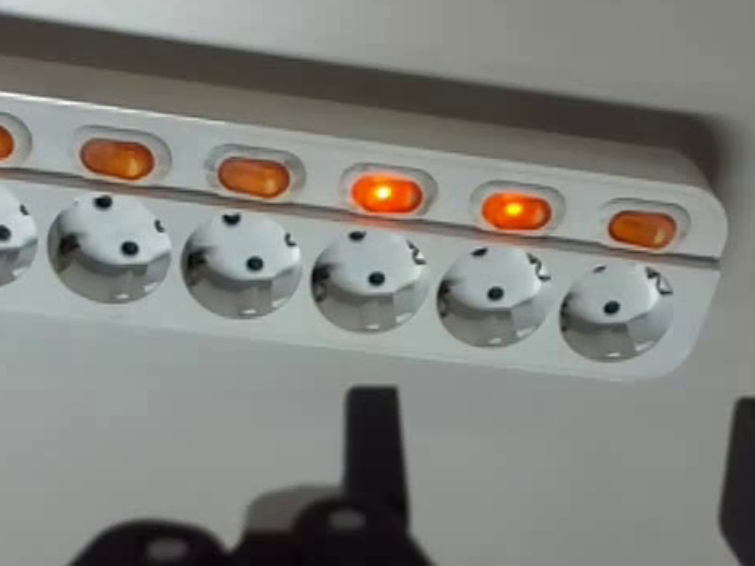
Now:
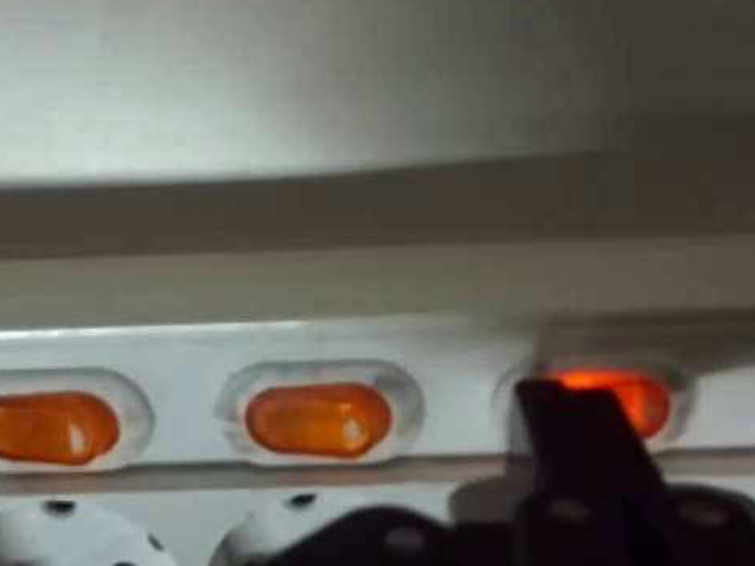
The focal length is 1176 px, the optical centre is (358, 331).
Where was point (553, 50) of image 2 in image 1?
[398, 11]
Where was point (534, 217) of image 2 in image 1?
[375, 94]
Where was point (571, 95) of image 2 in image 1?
[403, 35]
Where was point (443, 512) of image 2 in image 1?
[306, 233]
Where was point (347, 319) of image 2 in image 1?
[277, 129]
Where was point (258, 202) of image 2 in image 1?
[233, 60]
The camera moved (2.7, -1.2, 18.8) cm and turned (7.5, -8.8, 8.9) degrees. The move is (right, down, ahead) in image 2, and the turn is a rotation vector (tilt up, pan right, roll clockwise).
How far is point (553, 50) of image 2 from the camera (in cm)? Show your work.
Match in image 1: (398, 11)
Lens distortion: small
Corrected for the turn = (398, 11) rotated by (-7.5, 8.8, -8.9) degrees = (539, 152)
Disparity in y = 152 − 50 = 102 px
Pixels from centre = 152 − 331 = -179 px
Depth = (focal length × move down − pixels from centre × move ahead) ÷ disparity = (1176 × (-1.2) − (-179) × 18.8) ÷ 102 = (-1411.2 − (-3365.2)) ÷ 102 = 1954 ÷ 102 = 19.2 cm
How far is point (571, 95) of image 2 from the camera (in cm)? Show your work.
Match in image 1: (403, 35)
Lens distortion: small
Corrected for the turn = (403, 35) rotated by (-7.5, 8.8, -8.9) degrees = (548, 174)
Disparity in y = 174 − 95 = 79 px
Pixels from centre = 174 − 331 = -157 px
Depth = (focal length × move down − pixels from centre × move ahead) ÷ disparity = (1176 × (-1.2) − (-157) × 18.8) ÷ 79 = (-1411.2 − (-2951.6)) ÷ 79 = 1540.4 ÷ 79 = 19.5 cm
